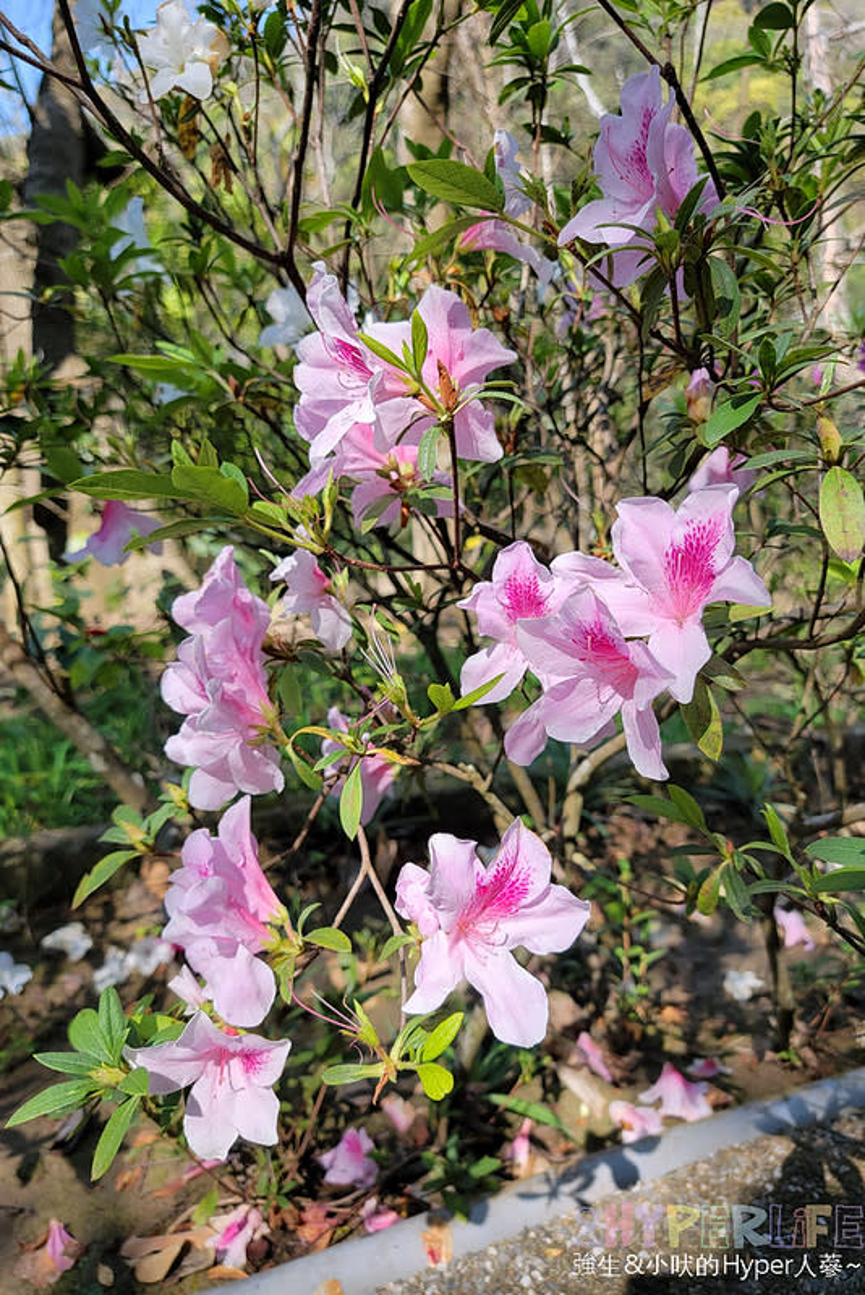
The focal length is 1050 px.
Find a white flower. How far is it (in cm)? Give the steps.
Position in the image: (135, 238)
Edges: (127, 203), (143, 272)
Span in pixels = √((143 − 127)² + (272 − 203)²) = 71 px
True span ≈ 5.6 cm
Distance = focal length × true span / span in pixels = 1050 × 5.6 / 71 = 82.8 cm
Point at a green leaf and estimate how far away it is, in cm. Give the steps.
Position in the image: (127, 484)
Edges: (70, 483), (182, 492)
Span in pixels = √((182 − 70)² + (492 − 483)²) = 112 px
True span ≈ 4.8 cm
Distance = focal length × true span / span in pixels = 1050 × 4.8 / 112 = 45.0 cm
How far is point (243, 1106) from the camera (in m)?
0.509
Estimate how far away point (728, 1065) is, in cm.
94.3
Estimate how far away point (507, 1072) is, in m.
0.890
